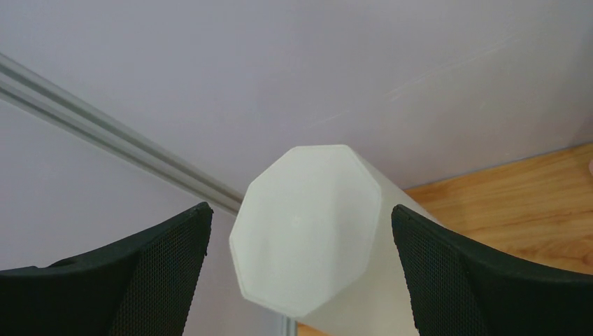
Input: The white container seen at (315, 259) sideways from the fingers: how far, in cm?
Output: 1.1 centimeters right
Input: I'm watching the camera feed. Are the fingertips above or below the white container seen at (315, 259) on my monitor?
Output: above
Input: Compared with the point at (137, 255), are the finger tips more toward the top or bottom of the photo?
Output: top
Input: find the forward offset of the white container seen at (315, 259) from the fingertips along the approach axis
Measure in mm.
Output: approx. 20 millimeters
